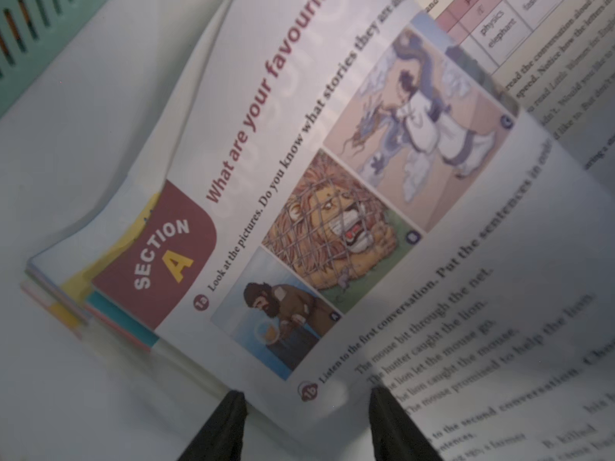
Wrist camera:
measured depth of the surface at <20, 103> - 11.1 cm
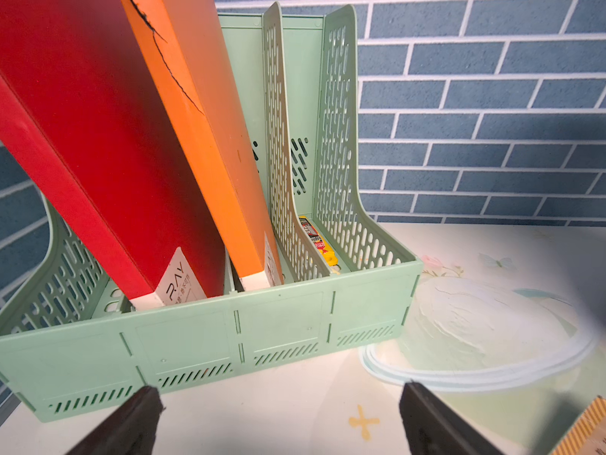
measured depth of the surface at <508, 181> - 46.3 cm
